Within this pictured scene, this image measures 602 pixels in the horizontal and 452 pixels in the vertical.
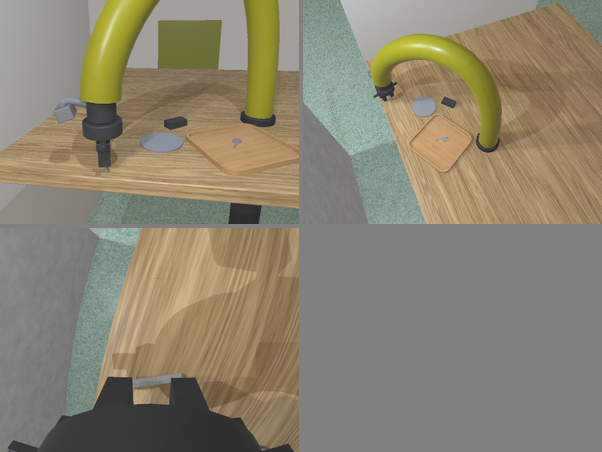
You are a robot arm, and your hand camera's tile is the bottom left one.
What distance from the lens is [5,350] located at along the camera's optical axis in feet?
1.376

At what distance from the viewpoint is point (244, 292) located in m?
0.101

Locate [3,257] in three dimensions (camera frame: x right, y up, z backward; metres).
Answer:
(-0.346, 0.199, -0.303)

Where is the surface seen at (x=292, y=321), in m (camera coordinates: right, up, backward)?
(0.104, 0.014, -0.104)

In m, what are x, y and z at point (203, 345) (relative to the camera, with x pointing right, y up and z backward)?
(0.034, -0.003, -0.110)

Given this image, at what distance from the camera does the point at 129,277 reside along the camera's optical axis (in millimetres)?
100

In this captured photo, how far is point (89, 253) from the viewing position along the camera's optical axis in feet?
2.739

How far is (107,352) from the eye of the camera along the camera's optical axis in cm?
11.3

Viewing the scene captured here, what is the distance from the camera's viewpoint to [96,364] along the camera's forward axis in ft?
3.529

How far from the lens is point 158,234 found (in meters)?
0.093

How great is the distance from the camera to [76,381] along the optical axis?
111.3cm

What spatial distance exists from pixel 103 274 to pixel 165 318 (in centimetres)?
93.1

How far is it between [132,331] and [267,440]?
0.168 metres

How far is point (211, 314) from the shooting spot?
105mm

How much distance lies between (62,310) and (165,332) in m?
0.774

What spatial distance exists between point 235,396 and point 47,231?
0.616 m
